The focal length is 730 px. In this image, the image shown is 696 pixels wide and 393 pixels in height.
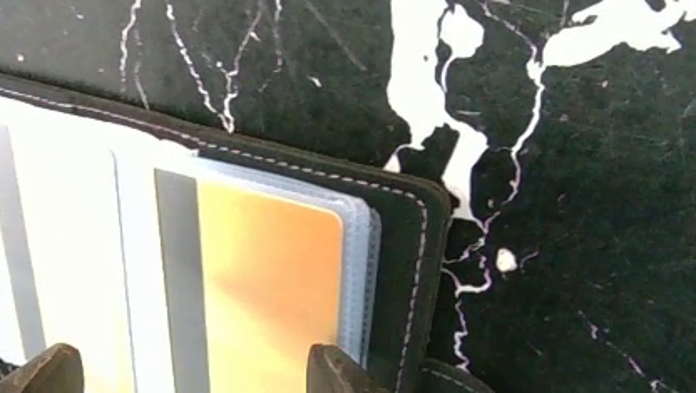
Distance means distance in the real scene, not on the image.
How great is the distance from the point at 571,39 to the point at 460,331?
6.1 cm

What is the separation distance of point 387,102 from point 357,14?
0.017 meters

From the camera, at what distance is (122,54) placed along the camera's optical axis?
172 millimetres

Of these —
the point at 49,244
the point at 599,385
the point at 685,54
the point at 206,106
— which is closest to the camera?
the point at 685,54

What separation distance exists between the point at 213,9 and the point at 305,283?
2.43 inches

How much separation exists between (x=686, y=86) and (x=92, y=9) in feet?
0.412

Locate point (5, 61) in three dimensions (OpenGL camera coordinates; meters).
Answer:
(-0.094, 0.038, -0.193)

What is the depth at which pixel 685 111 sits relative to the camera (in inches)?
4.84

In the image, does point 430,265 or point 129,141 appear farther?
point 129,141

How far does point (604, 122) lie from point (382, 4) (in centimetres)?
4.4

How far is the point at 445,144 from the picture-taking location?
142mm

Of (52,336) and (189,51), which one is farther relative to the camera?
(52,336)

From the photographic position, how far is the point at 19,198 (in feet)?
0.646

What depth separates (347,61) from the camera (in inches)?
5.75

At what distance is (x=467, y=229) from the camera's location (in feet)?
0.482

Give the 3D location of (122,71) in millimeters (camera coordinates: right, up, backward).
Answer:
(-55, 31, -174)

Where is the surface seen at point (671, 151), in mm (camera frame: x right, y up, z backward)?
(50, 7, -126)

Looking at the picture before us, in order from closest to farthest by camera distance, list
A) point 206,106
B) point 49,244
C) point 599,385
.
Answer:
point 599,385
point 206,106
point 49,244

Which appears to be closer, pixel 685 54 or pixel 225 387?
pixel 685 54

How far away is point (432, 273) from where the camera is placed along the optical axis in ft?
0.494

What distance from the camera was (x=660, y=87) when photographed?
4.85 inches

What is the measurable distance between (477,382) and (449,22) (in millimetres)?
74

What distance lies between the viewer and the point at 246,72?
0.158 m
